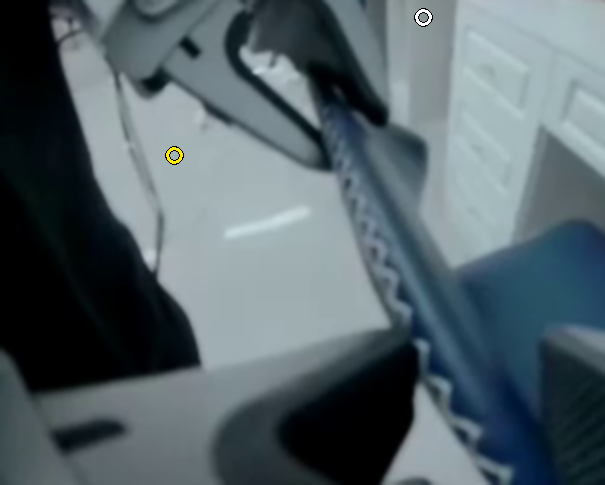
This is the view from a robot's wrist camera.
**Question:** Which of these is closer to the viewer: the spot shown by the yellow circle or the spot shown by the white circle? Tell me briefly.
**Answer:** I'd say the spot shown by the white circle.

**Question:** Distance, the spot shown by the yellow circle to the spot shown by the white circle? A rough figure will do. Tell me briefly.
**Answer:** My estimate is 132 centimeters.

